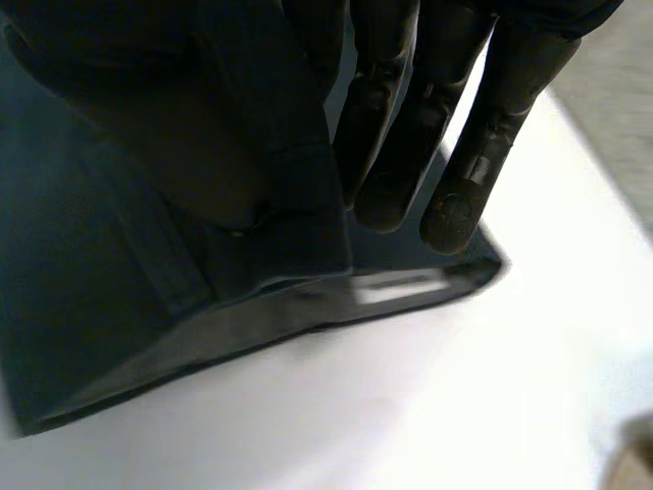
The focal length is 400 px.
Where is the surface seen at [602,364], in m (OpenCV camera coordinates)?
(0.236, 0.104, 0.336)

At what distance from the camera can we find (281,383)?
0.611ft

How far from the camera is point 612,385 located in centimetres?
33.0

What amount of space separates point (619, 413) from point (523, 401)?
11.9 centimetres

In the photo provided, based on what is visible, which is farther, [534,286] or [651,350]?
[651,350]

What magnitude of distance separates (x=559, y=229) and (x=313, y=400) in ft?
1.115

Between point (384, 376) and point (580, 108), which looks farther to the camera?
point (580, 108)

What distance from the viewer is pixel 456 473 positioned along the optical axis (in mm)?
214

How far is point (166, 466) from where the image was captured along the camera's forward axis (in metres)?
0.149

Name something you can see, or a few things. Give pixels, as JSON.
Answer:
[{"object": "garment", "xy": [154, 277]}]

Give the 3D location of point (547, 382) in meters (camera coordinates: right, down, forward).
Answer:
(0.161, 0.101, 0.287)

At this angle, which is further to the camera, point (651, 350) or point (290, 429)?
point (651, 350)

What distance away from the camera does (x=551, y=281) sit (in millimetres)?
353

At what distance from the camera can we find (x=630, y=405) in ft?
1.081

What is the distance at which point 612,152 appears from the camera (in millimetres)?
566

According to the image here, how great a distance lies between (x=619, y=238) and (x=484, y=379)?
14.32 inches

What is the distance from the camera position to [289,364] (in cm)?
19.2

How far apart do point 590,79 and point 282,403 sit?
0.635 m
